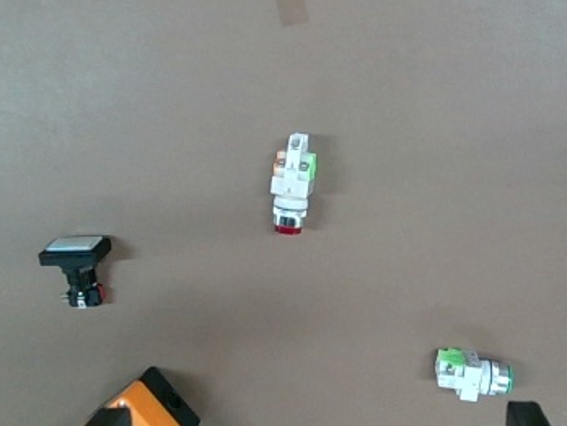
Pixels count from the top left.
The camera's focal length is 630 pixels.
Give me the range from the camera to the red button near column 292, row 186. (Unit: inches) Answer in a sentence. The z-distance from the camera to the red button near column 292, row 186 is 20.2 inches.
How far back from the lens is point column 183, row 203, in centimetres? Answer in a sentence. The depth of point column 183, row 203 is 56.9 centimetres.
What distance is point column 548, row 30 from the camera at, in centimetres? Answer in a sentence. The z-distance from the camera to point column 548, row 30 is 48.2 centimetres.
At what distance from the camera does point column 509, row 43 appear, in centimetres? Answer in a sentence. From where the picture was taken, point column 509, row 43 is about 49.0 centimetres away.
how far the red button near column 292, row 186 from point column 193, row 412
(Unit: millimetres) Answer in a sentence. The distance separating the red button near column 292, row 186 and point column 193, row 412 is roughly 241 millimetres.
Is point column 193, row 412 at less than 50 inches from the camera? yes
